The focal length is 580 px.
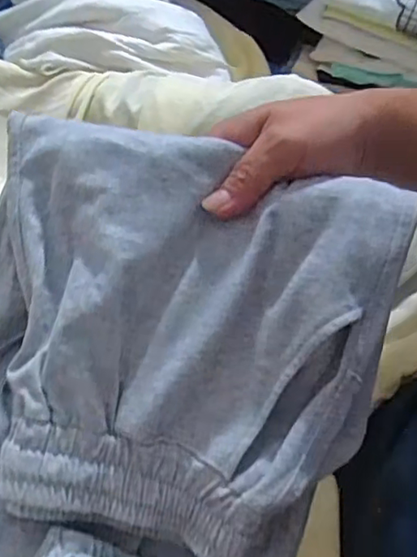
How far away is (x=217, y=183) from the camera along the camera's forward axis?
1.065 ft

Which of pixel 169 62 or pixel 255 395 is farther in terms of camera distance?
pixel 169 62

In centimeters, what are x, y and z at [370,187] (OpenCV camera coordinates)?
(8.7, -4.9, 31.3)

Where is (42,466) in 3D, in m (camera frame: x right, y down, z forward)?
(-0.086, 0.097, 0.311)

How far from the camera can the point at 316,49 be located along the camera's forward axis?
2.249 ft

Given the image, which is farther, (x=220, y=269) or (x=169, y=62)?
(x=169, y=62)

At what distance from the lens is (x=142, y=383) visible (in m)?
0.32

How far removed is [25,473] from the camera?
0.31 meters

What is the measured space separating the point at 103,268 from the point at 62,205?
0.159ft

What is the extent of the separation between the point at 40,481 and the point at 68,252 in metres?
0.12

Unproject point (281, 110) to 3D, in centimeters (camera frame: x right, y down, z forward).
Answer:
(4.0, -9.3, 31.8)

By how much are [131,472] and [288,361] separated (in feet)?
0.34

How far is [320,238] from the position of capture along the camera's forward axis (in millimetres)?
308

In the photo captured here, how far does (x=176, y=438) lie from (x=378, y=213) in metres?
0.16

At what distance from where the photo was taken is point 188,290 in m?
0.32

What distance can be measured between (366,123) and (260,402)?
0.554 feet

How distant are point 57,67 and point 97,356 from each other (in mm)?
393

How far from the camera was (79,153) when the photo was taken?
12.73 inches

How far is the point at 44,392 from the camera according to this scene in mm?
316

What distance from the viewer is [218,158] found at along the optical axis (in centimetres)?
32.2
